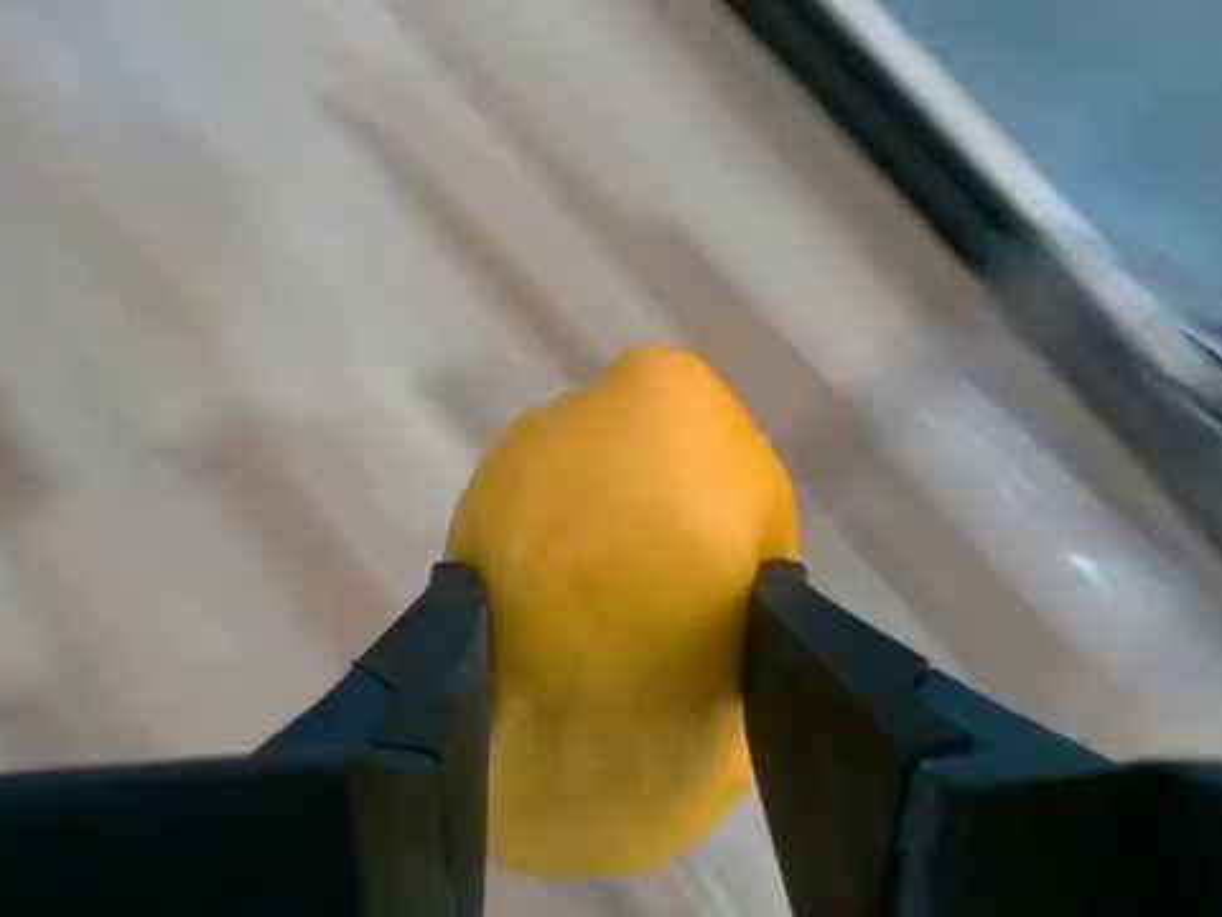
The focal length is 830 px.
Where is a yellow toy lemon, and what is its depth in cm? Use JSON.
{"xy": [625, 518], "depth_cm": 9.8}
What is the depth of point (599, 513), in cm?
9.9
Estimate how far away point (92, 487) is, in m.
0.320
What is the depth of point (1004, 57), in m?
0.304
